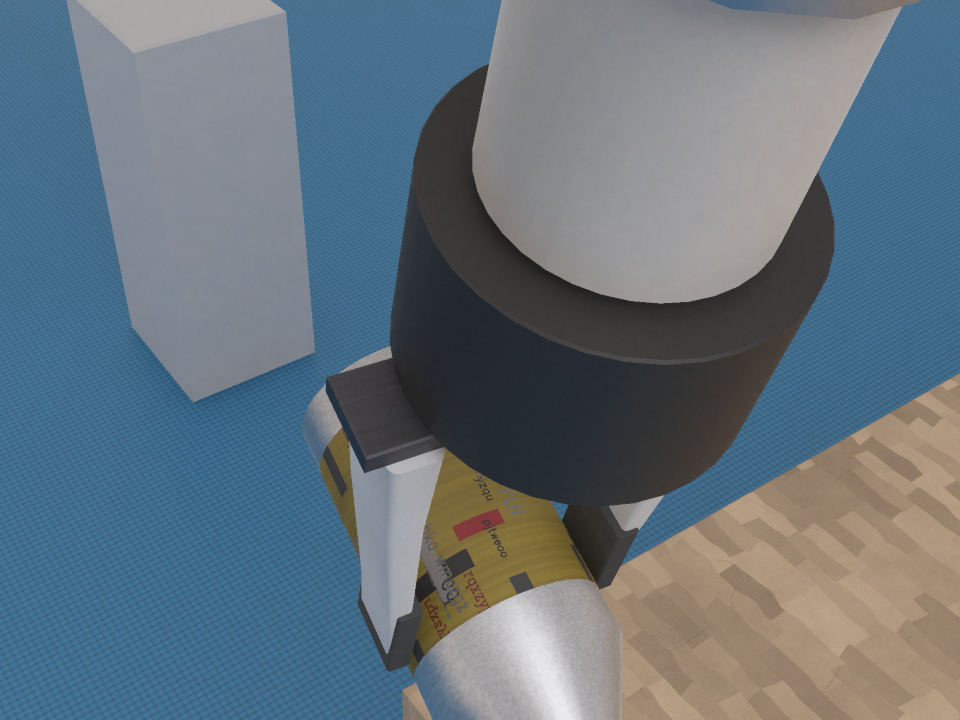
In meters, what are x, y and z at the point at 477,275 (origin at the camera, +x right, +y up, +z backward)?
(0.000, 0.014, -0.212)

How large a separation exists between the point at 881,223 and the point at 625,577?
1.842 meters

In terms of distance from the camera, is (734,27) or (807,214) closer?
(734,27)

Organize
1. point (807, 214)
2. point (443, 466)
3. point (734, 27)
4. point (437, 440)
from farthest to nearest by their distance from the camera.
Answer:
point (443, 466)
point (437, 440)
point (807, 214)
point (734, 27)

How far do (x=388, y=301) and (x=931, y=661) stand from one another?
1.579 meters

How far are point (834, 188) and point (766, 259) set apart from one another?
2332mm

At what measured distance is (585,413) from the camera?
220 mm

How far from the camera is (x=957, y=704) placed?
2.013 ft

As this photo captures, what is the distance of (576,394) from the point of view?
216mm

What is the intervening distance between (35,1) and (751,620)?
2816mm

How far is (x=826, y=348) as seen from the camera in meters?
2.070

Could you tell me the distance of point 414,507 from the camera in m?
0.268

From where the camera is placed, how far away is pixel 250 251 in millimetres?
1848

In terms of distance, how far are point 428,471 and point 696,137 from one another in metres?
0.101

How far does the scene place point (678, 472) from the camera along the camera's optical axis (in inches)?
9.57

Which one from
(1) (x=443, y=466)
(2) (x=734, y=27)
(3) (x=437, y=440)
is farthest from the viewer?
(1) (x=443, y=466)

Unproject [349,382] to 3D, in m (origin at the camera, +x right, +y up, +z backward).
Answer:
(-0.026, -0.004, -0.254)

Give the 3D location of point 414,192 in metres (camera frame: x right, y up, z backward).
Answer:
(-0.011, 0.029, -0.223)

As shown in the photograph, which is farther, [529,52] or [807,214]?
[807,214]

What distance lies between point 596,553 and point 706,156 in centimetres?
19.5

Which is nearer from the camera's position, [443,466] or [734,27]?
[734,27]

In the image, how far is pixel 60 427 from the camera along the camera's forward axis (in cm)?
189.8

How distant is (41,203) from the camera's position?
2356 mm
